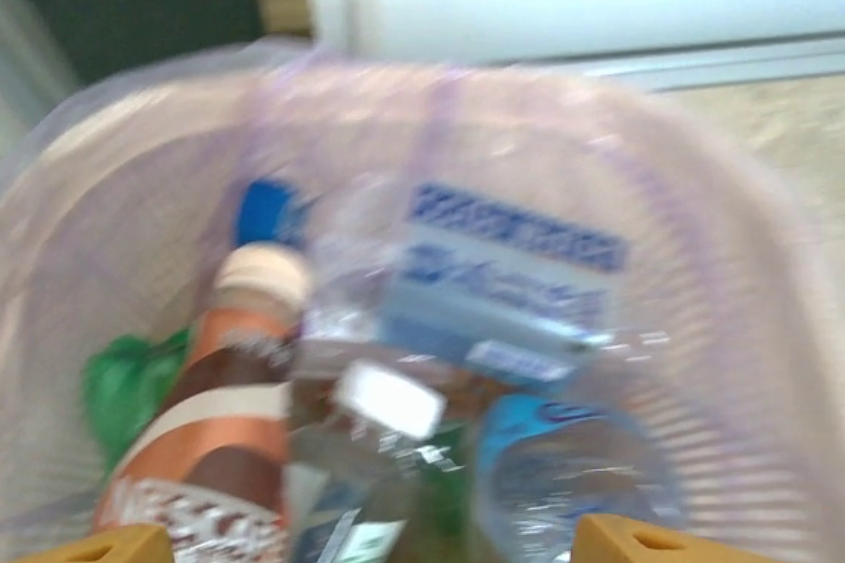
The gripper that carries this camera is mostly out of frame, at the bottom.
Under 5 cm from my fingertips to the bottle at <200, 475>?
No
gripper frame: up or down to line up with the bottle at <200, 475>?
Down
